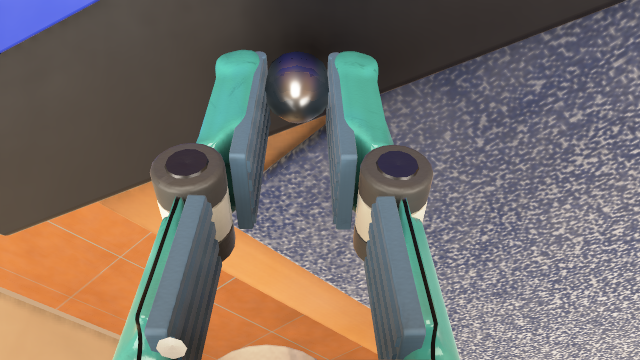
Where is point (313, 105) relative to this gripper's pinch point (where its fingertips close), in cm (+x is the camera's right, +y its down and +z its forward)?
(0.4, -0.3, -0.2)

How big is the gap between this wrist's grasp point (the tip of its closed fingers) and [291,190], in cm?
7.9

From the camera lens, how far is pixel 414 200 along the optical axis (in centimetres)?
10.1

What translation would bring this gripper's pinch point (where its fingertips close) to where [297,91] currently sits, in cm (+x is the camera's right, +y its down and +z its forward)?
(0.0, -0.7, -0.5)

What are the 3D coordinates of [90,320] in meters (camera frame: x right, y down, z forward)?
(-0.782, 0.479, 1.720)

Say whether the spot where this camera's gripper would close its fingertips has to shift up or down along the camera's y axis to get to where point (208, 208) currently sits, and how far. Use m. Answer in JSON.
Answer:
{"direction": "down", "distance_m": 0.022}

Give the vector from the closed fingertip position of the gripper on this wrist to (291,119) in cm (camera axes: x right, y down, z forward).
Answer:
(-0.1, 0.0, -0.1)

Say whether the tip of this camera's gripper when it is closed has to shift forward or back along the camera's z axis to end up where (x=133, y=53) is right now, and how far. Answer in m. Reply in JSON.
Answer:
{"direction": "forward", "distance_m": 0.025}

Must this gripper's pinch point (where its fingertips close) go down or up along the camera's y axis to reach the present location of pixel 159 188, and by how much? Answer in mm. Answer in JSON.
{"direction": "down", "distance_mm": 18}

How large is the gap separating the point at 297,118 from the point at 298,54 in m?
0.018

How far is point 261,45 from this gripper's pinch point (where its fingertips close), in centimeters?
3.6

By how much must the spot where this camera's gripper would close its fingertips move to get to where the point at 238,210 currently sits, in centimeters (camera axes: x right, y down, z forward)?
(-1.3, 2.3, -1.8)

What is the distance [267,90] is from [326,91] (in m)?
0.016

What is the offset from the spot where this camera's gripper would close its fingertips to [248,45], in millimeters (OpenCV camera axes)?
(-16, -26, 23)

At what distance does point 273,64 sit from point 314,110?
18mm

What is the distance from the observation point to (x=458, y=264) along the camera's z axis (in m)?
0.248

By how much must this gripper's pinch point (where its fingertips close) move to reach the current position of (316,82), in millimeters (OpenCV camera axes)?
(5, -10, -2)

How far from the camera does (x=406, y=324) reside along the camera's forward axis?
0.078m

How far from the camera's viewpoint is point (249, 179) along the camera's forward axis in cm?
11.2

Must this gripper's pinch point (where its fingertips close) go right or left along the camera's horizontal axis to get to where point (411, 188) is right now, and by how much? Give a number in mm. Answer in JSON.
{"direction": "right", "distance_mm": 24}
